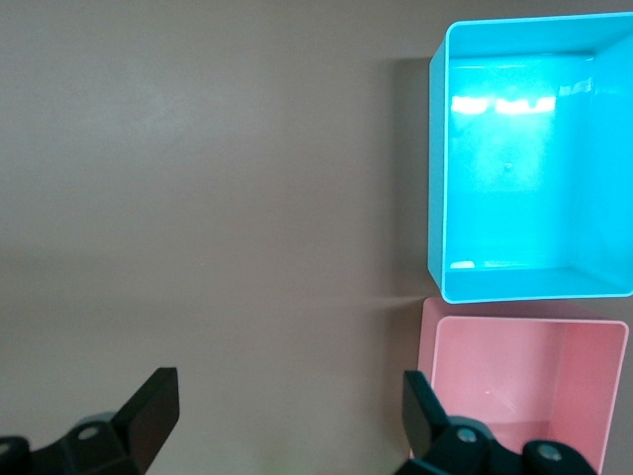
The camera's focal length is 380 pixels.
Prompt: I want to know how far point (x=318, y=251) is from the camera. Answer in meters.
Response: about 0.57 m

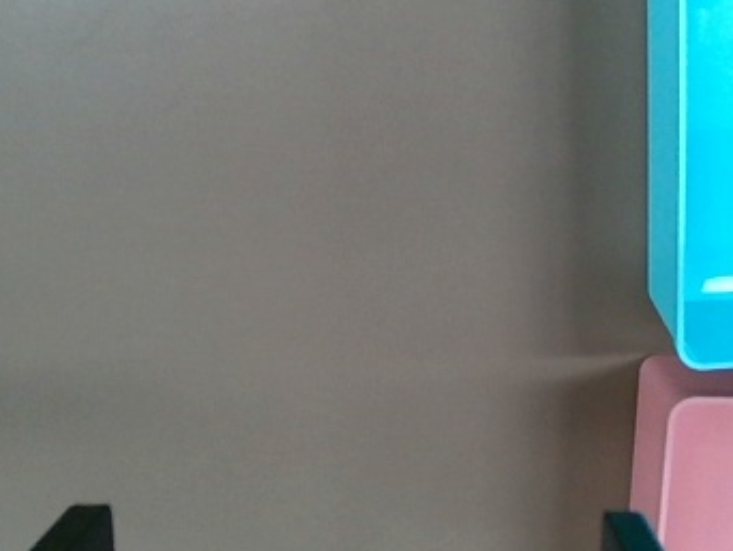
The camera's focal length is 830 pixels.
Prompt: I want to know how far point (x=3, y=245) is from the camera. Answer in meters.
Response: about 0.59 m

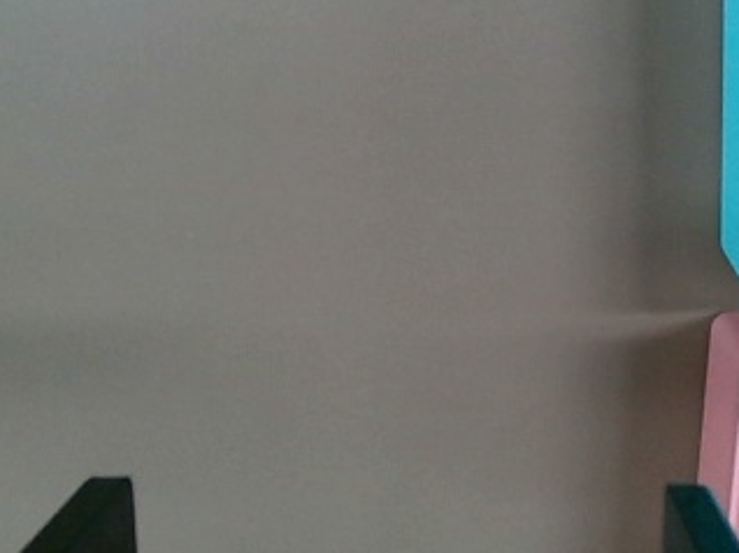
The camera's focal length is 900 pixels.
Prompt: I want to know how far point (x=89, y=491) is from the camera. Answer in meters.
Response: about 0.15 m

